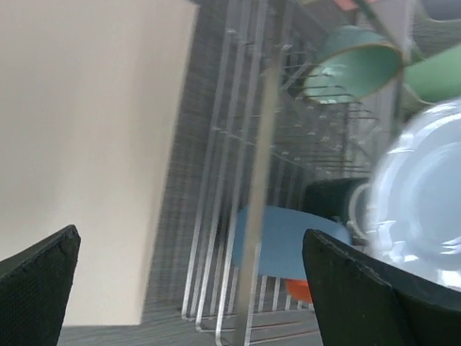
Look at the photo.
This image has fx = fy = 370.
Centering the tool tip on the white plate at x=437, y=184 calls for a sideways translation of 17.7 cm right.
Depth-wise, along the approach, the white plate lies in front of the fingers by 9.2 cm.
